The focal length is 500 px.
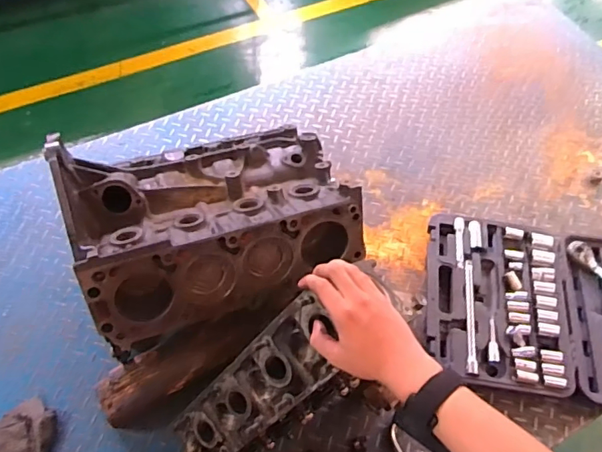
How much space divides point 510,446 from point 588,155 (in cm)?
114.8

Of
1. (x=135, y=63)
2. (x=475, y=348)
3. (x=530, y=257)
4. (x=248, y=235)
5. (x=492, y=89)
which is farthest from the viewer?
(x=135, y=63)

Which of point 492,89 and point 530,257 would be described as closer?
point 530,257

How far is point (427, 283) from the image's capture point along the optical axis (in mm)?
1060

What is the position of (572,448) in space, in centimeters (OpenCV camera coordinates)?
(89.9, 73.8, 162.2)

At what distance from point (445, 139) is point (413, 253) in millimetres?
376

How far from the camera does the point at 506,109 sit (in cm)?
142.4

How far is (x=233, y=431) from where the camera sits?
68.8 centimetres

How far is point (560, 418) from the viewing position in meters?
0.936

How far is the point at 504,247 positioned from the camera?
1.116m

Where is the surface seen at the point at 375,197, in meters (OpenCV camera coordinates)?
(0.175, -0.064, 1.206)

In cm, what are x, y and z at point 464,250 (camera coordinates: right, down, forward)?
(35.3, 5.6, 109.5)

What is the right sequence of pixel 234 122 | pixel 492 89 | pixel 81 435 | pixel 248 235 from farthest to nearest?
pixel 492 89, pixel 234 122, pixel 81 435, pixel 248 235

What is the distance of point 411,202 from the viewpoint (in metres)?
1.219

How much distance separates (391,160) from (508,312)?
18.60 inches

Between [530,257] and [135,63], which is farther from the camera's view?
[135,63]

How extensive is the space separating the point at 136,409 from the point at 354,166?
76.1 centimetres

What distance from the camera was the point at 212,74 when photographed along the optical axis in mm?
2516

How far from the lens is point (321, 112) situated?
54.09 inches

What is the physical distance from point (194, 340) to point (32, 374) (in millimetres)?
325

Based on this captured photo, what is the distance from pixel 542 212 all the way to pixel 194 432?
0.970m

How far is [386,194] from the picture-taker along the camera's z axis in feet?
3.997

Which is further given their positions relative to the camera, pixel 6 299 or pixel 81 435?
pixel 6 299
